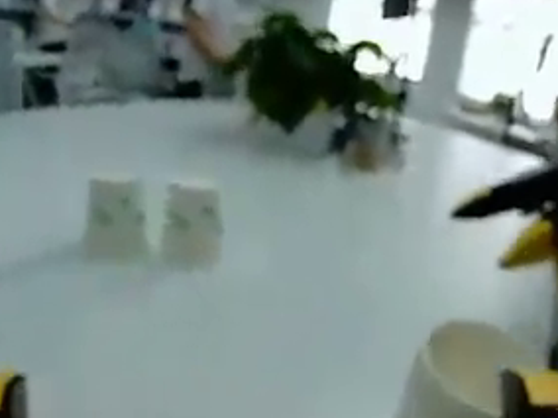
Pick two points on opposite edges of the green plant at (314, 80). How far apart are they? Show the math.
Actual span ≈ 35.7 cm
Edge pixels: (236, 52), (391, 109)
Span in the image = √((391 − 236)² + (109 − 52)²) = 165 px
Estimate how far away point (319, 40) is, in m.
0.833
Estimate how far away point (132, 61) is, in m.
2.626
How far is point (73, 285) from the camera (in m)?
0.351
